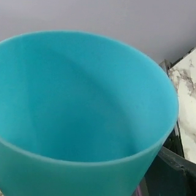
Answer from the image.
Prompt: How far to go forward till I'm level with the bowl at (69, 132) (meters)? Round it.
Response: 0.01 m

